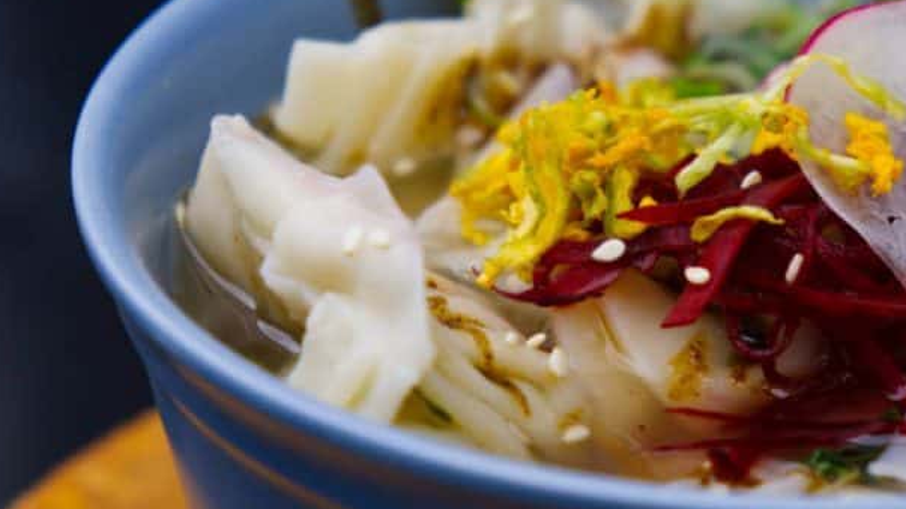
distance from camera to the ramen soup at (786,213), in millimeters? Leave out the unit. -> 335
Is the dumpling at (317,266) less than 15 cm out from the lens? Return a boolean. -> false
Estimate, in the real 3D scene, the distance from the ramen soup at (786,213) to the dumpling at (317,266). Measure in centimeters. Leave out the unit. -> 5.5
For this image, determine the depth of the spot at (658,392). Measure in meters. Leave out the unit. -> 0.325
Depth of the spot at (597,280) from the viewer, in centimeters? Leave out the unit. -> 32.7
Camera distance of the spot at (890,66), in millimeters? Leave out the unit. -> 351
